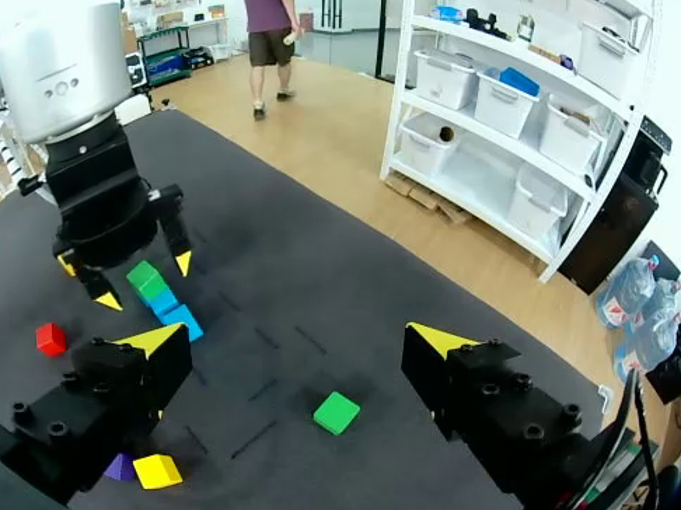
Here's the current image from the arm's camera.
**How far is the spot at (479,118) located from the desk near (278,310) (mm)? Roughly is fine. Write numbers in words.**
One thousand two hundred forty-three millimetres.

**Camera-to-desk near (278,310) range (mm)? Roughly is fine. Write numbers in words.**
Three hundred twenty-nine millimetres.

**What is the distance between the camera and the spot at (244,10) (mm)? Roughly is fine. Write numbers in words.**
Two thousand eight hundred fifty-five millimetres.

**The spot at (484,109) is how far from the camera (mm)? Roughly is fine. Write numbers in words.**
One thousand seventy-six millimetres.

**How far off is the spot at (484,109) from the spot at (359,55) (mm)? Roughly is fine. Write numbers in words.**
Two thousand four hundred ninety-one millimetres.

**Tell me the distance between the spot at (233,308) and the spot at (335,114). (in mm) Roughly is fine. Write numbers in words.**
Two thousand two hundred twenty millimetres.

**What distance is the spot at (479,118) from the camera at (mm)? Roughly is fine. Write numbers in words.**
One thousand one hundred seventeen millimetres.

